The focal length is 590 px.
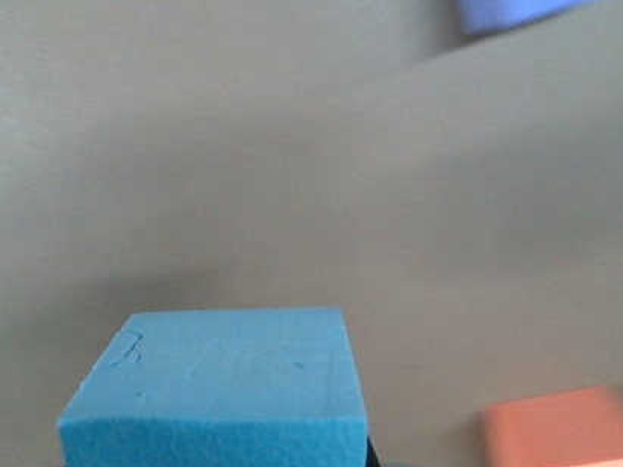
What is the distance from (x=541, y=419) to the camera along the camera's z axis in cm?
33.1

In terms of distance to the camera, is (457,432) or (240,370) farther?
(457,432)

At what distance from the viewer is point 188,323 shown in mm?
163

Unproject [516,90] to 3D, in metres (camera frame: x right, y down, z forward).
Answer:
(0.100, -0.070, 0.292)

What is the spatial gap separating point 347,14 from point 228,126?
0.08 m

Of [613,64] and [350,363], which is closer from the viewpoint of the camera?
[350,363]

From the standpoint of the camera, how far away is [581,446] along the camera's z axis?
306 millimetres

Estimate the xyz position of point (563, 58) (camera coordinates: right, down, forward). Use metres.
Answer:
(0.121, -0.084, 0.288)

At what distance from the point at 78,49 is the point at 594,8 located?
0.820 ft

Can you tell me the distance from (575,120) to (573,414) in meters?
0.16

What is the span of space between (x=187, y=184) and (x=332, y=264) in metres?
0.09

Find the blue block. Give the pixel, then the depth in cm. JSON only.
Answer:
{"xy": [217, 438], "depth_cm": 11.3}

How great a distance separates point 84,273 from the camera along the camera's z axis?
0.32m

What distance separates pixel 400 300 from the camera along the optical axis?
0.33 metres

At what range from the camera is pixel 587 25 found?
28.3 centimetres

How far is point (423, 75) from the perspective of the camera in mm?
289

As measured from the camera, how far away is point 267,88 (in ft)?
0.95

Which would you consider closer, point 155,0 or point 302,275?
point 155,0
